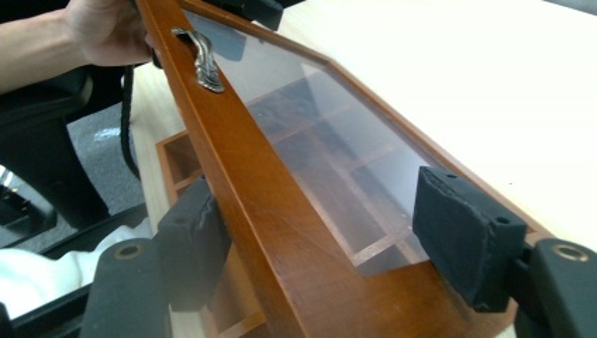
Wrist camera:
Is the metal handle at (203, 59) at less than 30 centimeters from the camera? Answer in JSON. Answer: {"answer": true}
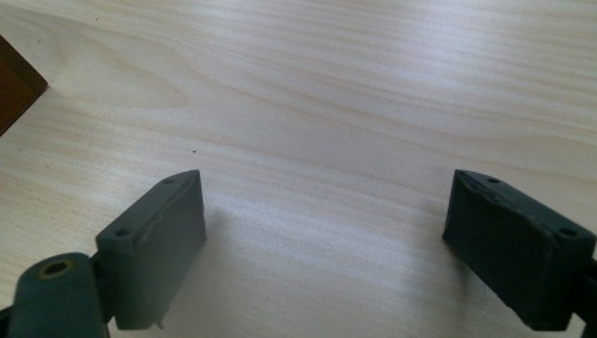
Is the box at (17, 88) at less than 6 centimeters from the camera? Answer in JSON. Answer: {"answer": false}
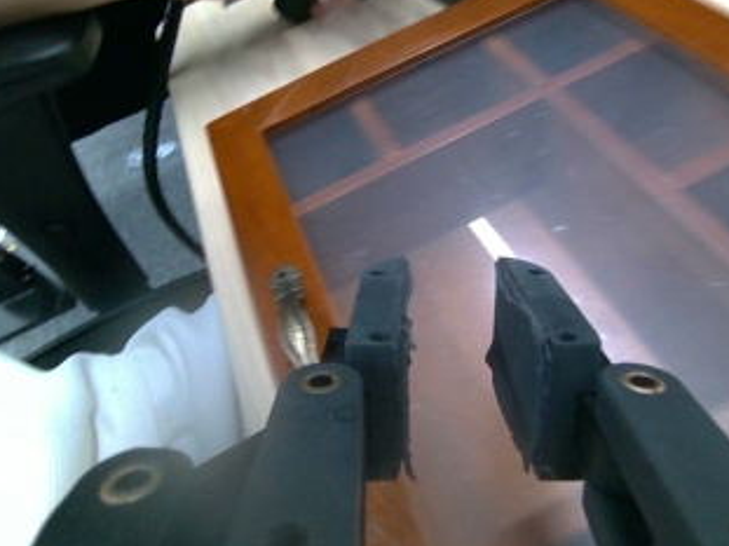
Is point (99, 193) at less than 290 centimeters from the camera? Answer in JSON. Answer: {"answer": true}
